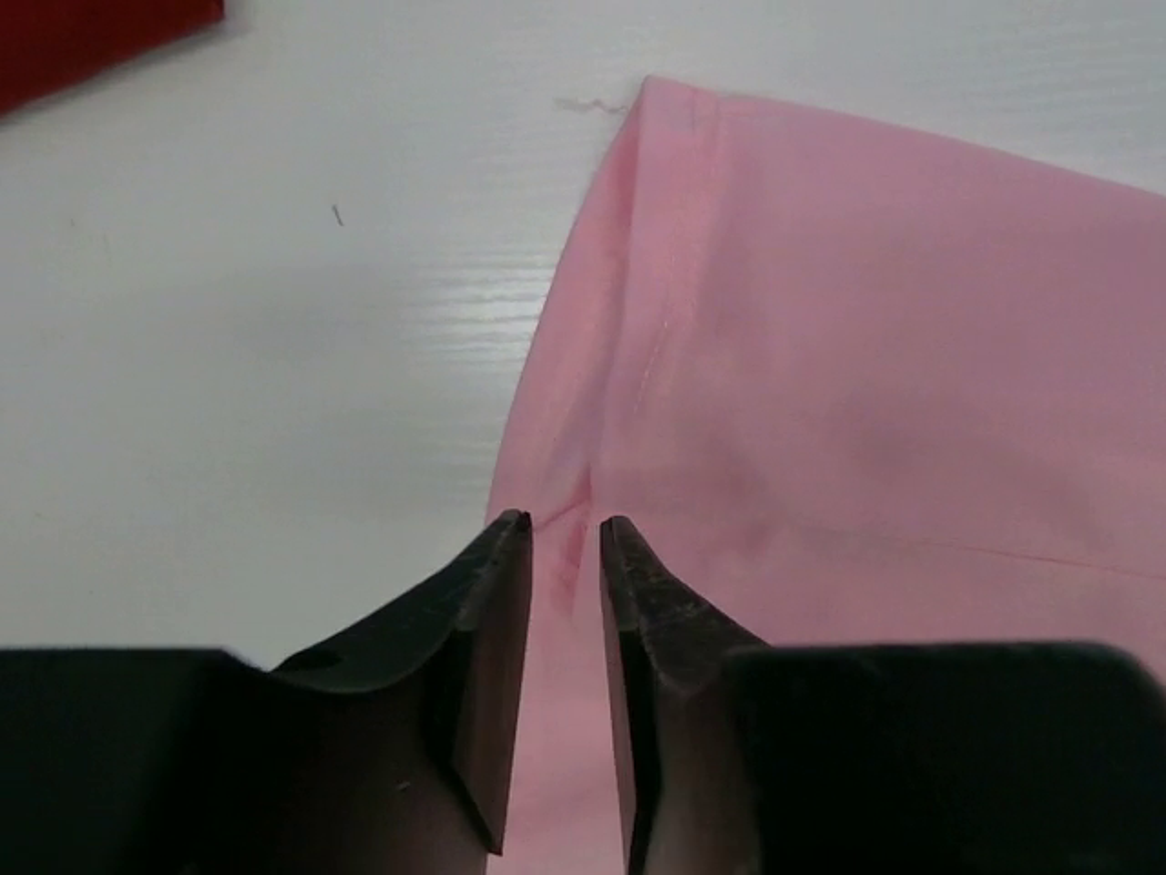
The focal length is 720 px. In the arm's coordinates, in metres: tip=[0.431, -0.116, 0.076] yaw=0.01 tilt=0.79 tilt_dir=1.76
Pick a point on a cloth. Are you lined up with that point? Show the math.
Cloth: pixel (851, 354)
Going straight down, the gripper lands at: (560, 525)
Gap right in the image ≈ 0.066 m
Gap up in the image ≈ 0.035 m
Image right, in the arm's axes = (cos(yaw), sin(yaw)) = (cos(0.01), sin(0.01)) = (1.000, 0.010)
Image up, in the arm's axes = (-sin(yaw), cos(yaw)) = (-0.010, 1.000)
Move = gap right × image right + gap up × image up = 0.066 × (1.000, 0.010) + 0.035 × (-0.010, 1.000) = (0.066, 0.036) m
Target = tip + move = (0.431, -0.116) + (0.066, 0.036) = (0.497, -0.080) m
Distance to move = √(0.066² + 0.036²) = 0.075 m
Lined up (within 0.02 m)? 0.075 ≥ 0.02, so no
